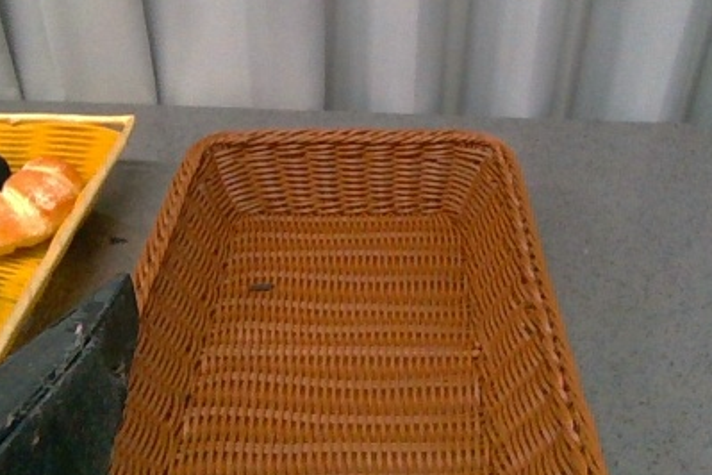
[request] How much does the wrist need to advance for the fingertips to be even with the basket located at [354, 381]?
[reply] 21.0 centimetres along the approach axis.
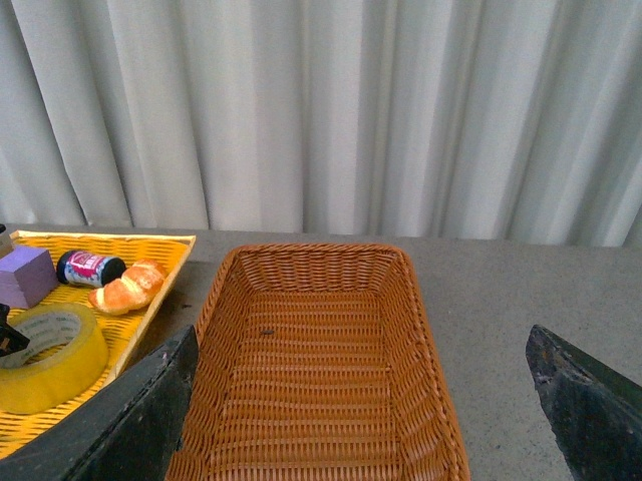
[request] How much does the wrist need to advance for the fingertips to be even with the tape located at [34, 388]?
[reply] 18.3 centimetres along the approach axis.
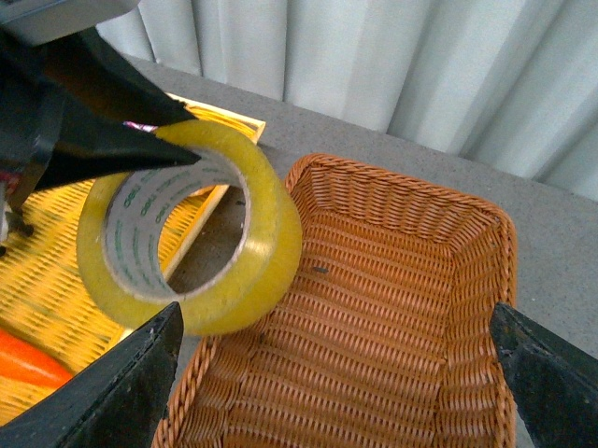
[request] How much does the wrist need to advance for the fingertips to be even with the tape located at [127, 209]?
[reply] 10.5 centimetres along the approach axis.
